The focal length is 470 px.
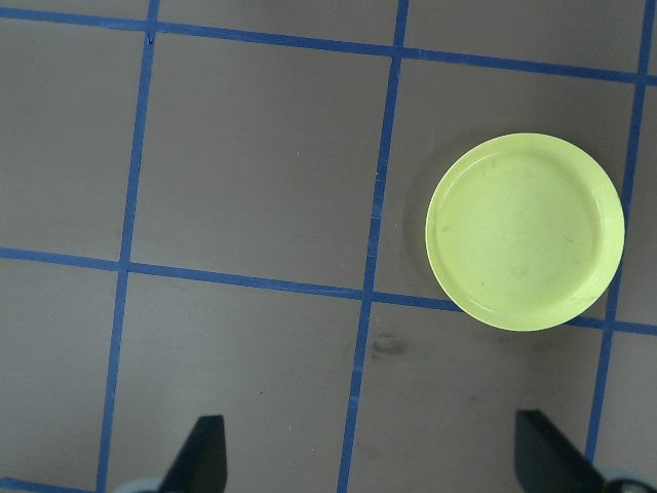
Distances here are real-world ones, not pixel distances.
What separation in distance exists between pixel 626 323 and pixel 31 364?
0.594 meters

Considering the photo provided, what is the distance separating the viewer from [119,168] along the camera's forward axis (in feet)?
1.538

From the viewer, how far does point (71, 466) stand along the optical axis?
48.3 cm

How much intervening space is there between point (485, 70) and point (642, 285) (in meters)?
0.258

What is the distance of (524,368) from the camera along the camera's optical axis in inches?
18.34

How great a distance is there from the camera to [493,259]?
1.507 feet

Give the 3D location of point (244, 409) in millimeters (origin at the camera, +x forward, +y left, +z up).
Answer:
(475, 88, -163)

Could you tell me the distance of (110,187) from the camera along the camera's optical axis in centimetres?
47.0

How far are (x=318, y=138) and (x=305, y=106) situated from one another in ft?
0.109

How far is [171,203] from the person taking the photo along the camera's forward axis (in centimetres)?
46.9

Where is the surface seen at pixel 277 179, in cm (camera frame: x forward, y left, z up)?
(46.5, 5.4, 6.5)

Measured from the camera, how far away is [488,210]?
45.8 cm

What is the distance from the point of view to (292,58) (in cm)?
46.0

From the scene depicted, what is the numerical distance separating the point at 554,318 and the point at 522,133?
0.180m

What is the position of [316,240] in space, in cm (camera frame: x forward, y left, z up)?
(46.6, 1.6, 0.5)

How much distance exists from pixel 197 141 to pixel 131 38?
11.9 centimetres

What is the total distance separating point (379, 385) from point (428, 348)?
61mm

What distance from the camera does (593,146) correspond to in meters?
0.456
